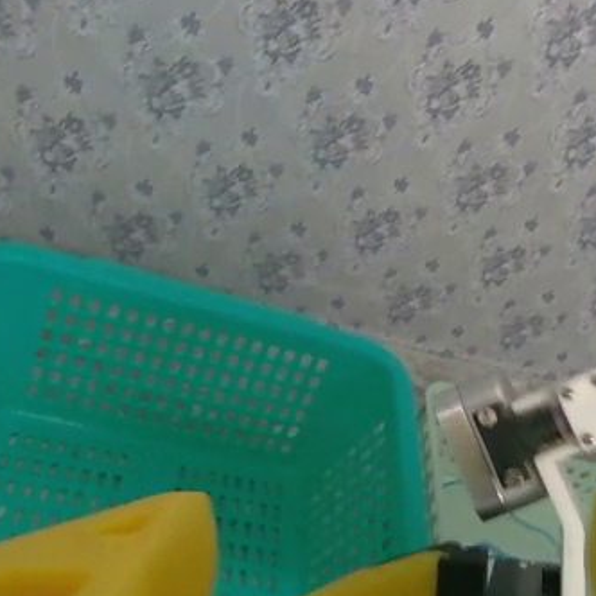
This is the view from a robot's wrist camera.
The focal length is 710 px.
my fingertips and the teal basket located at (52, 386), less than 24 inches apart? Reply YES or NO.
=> YES
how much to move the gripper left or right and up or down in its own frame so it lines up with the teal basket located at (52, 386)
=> left by 8.1 inches / down by 6.8 inches
